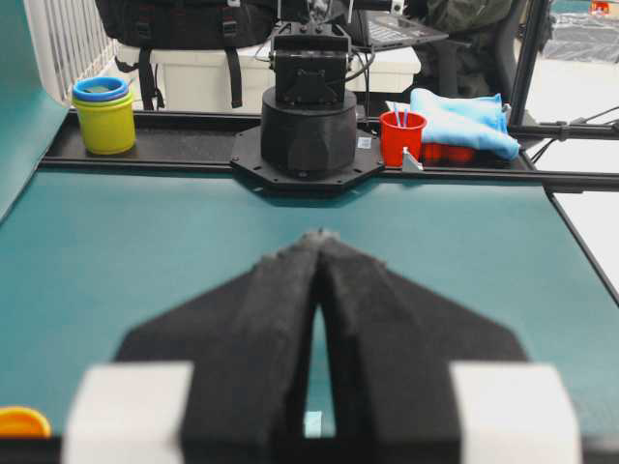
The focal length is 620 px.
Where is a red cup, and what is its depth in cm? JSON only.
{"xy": [403, 135], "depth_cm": 81.6}
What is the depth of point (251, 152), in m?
0.83
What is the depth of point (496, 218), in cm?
74.1
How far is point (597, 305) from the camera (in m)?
0.60
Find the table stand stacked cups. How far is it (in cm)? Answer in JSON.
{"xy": [103, 115], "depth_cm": 83.5}
